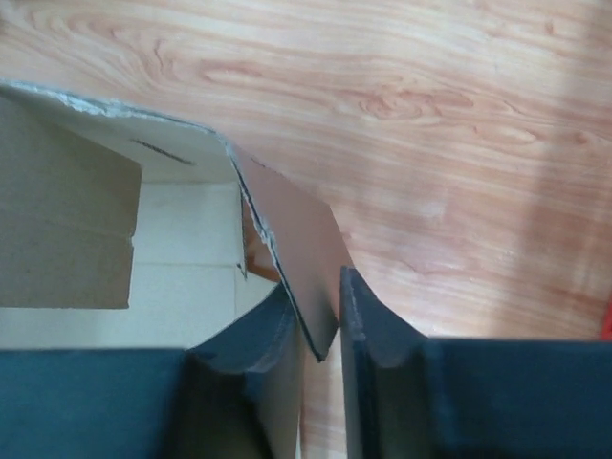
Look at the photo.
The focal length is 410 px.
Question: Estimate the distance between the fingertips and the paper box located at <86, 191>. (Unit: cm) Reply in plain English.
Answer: Estimated at 8.2 cm.

